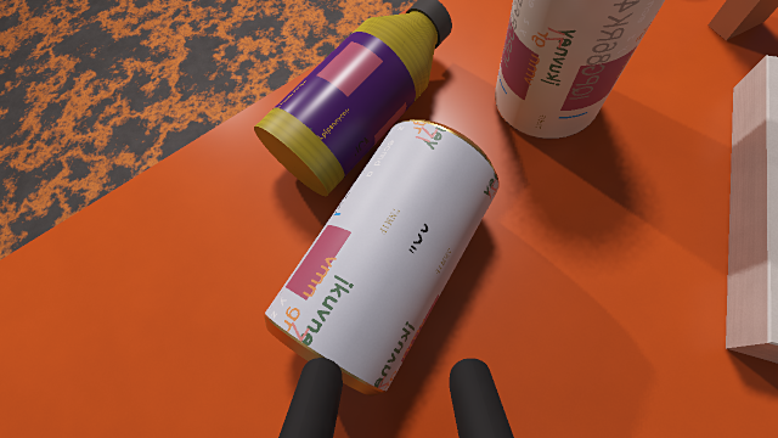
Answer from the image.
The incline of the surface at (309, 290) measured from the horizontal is 21°.
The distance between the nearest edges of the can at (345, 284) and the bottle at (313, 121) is 1.2 centimetres.
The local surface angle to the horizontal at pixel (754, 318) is 90°.
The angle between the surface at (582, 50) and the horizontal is 90°.
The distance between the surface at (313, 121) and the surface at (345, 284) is 9.5 centimetres.
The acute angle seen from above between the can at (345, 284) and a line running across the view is 59°.
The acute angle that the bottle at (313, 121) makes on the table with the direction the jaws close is 51°.
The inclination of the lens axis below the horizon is 66°.
